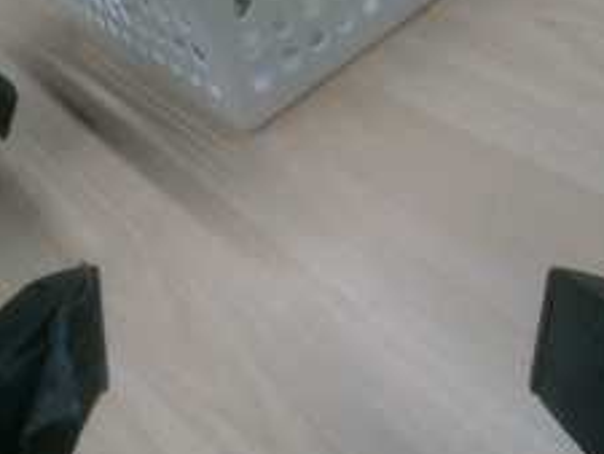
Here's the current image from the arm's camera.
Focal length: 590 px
How far apart are point 562,240 and point 355,447 in real space, point to point?

88mm

From point 178,22, how far is point 339,278?

112mm

Nearer to camera: point 178,22, or point 355,447?

point 355,447

